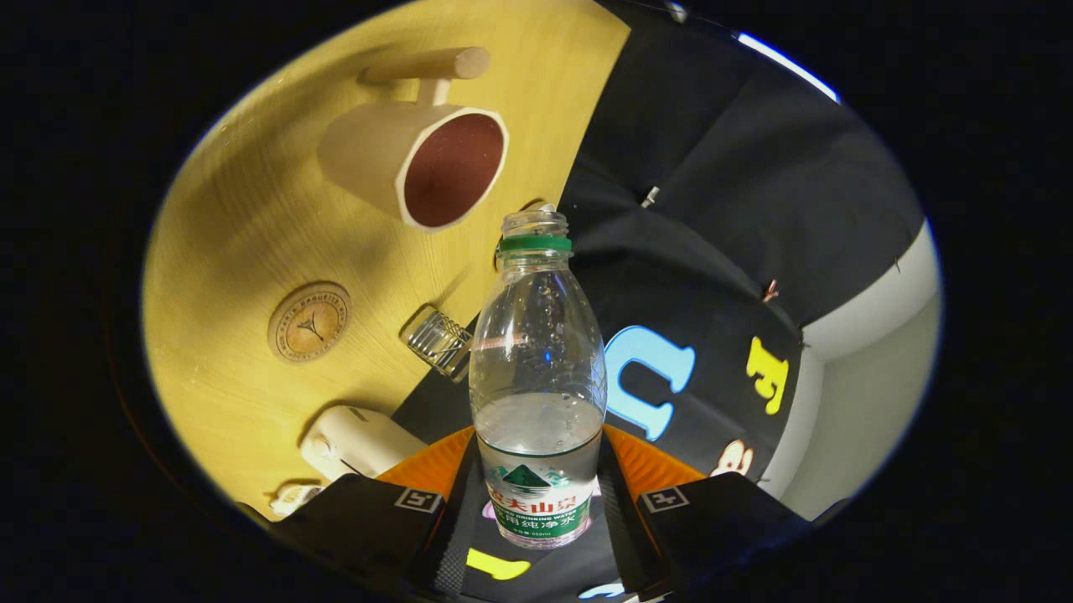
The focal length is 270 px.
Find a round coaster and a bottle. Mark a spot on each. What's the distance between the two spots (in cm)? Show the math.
Round coaster: at (307, 325), depth: about 17.5 cm
Bottle: at (538, 373), depth: about 9.7 cm
Gap across the image: about 20.7 cm
Depth gap = 17.5 - 9.7 = 7.8 cm
Distance = sqrt(gap across the image^2 + depth gap^2) = sqrt(20.7^2 + 7.8^2) = 22.1 cm
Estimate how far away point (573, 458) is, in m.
0.095
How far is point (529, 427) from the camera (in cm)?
9.4
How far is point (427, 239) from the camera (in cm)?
30.9
